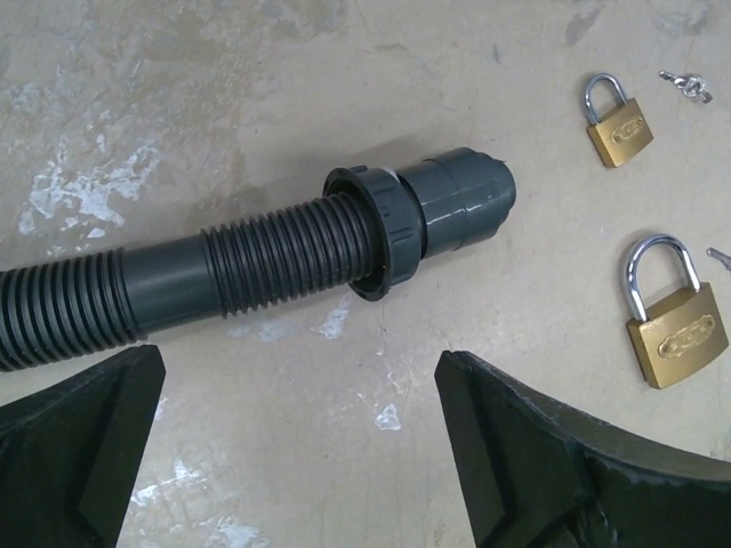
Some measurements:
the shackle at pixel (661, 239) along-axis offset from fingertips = 16.6 centimeters
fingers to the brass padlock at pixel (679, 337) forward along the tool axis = 11.1 centimeters
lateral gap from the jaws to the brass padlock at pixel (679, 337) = right: 25.0 centimeters
